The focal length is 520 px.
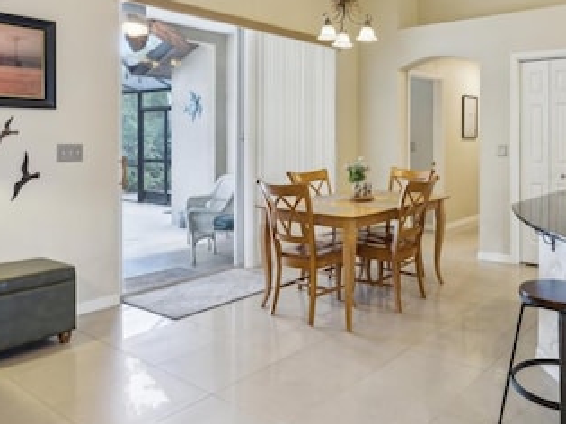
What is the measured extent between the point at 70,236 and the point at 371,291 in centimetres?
229

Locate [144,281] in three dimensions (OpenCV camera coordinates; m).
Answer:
(-1.16, 0.58, 5.00)

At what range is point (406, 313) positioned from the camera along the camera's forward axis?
12.5ft

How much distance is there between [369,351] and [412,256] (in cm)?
101

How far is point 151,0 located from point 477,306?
3.42 metres

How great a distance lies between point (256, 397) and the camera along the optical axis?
2753 mm

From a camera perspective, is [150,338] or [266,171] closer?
[150,338]

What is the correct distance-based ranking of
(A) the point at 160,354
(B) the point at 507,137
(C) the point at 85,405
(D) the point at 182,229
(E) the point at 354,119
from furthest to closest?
(D) the point at 182,229
(E) the point at 354,119
(B) the point at 507,137
(A) the point at 160,354
(C) the point at 85,405

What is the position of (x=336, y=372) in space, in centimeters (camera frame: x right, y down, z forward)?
(32, 87, 296)

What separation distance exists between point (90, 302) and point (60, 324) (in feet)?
2.18

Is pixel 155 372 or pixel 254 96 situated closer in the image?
pixel 155 372

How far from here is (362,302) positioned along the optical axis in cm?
414

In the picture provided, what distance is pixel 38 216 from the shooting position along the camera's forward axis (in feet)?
12.8

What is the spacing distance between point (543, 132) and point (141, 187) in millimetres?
8356

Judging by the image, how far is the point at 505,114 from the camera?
4.92 metres

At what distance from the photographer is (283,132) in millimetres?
5466

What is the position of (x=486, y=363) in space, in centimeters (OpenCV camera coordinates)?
(116, 86, 289)

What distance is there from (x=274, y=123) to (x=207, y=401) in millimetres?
3196

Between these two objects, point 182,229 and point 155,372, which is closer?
point 155,372

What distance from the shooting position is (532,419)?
91.1 inches

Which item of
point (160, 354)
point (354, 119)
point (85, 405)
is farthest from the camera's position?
point (354, 119)

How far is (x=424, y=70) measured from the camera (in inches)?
256

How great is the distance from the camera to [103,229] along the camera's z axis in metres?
4.22
